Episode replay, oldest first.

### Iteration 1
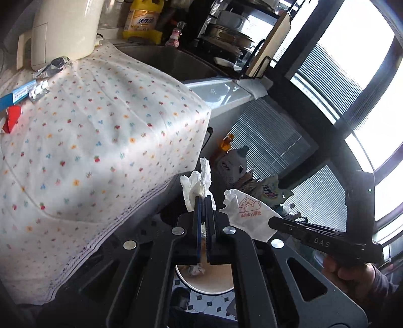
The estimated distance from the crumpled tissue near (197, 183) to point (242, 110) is 56 centimeters.

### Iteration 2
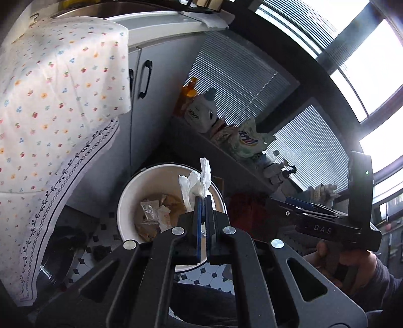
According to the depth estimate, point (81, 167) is 28 centimeters from the camera.
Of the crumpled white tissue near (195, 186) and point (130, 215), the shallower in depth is the crumpled white tissue near (195, 186).
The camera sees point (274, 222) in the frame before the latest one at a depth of 20 centimeters.
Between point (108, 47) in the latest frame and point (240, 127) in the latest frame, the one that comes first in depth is point (108, 47) in the latest frame.

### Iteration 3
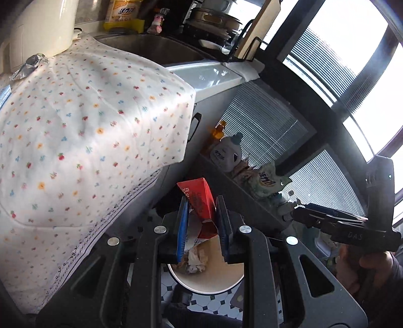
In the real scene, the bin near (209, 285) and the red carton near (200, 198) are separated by 38 centimeters, point to point.

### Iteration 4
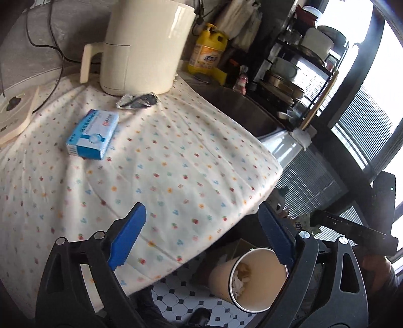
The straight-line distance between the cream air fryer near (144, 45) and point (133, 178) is 27 centimeters.
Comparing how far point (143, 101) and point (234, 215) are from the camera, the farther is point (143, 101).
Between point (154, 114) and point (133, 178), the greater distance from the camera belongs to point (154, 114).
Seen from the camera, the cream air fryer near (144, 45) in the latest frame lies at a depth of 24 centimeters.
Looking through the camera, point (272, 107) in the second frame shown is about 68 centimeters away.
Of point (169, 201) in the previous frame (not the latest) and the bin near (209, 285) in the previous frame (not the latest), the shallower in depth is the bin near (209, 285) in the previous frame (not the latest).
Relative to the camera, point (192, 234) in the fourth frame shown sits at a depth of 18 centimeters.
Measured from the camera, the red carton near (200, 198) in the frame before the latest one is 12 centimeters away.
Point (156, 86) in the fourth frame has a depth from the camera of 35 centimeters.
